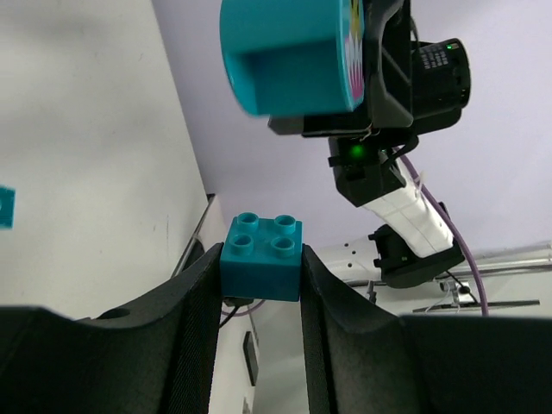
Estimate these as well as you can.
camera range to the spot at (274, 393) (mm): 1372
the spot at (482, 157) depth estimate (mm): 771
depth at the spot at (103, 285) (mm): 390
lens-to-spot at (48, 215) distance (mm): 322
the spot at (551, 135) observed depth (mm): 740
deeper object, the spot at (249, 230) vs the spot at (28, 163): spot at (28, 163)
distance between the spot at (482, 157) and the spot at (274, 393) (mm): 1165
